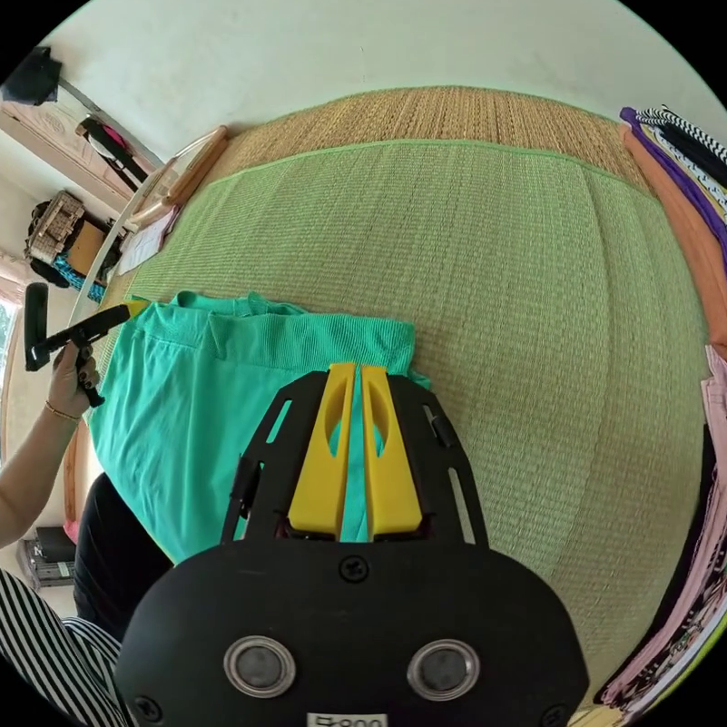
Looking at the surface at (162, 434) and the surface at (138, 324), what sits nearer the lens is the surface at (162, 434).
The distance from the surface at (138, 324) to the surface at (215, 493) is 454 millimetres.
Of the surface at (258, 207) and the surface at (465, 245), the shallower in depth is the surface at (465, 245).
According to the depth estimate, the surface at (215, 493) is 249 millimetres from the camera.
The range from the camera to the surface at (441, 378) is 239 millimetres.
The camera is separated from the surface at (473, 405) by 222 millimetres.
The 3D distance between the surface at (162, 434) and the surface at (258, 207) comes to 438 millimetres.
